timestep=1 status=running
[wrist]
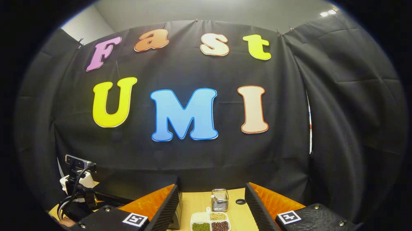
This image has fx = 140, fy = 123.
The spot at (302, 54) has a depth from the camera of 67.5 centimeters.
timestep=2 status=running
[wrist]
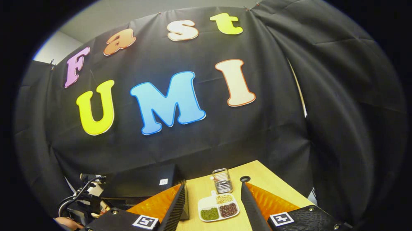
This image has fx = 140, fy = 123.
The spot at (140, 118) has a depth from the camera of 62.8 centimeters.
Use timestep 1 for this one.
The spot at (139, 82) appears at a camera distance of 65.3 centimeters.
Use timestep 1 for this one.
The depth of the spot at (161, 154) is 63.7 centimeters.
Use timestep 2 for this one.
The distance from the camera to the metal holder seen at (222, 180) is 53.3 centimeters.
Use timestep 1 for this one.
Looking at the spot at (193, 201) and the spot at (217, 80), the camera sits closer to the spot at (193, 201).
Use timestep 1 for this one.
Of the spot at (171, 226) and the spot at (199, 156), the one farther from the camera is the spot at (199, 156).
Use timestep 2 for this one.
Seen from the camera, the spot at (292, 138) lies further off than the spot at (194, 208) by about 24.5 centimeters.
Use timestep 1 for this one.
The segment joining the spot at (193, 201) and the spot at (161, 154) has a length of 32.8 centimeters.
